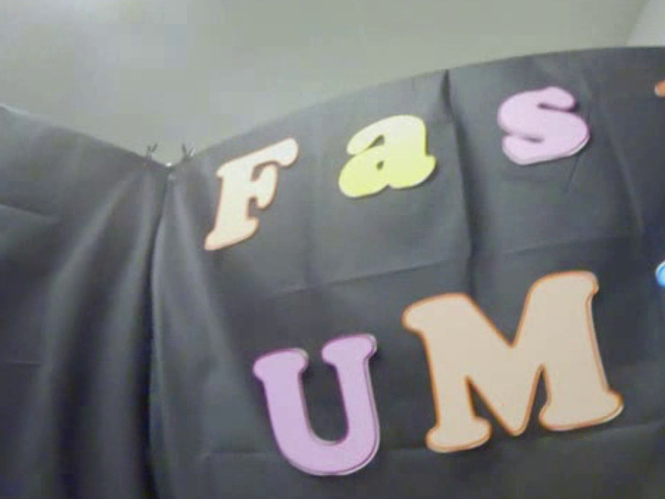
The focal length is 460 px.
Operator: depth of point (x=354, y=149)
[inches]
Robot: 46.9 inches
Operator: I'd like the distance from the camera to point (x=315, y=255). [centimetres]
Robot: 109.0 centimetres
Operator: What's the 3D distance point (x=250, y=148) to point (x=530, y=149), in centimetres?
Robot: 82.4 centimetres
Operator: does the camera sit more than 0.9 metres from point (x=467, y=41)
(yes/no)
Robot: yes
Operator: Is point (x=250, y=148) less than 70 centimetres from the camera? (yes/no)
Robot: no
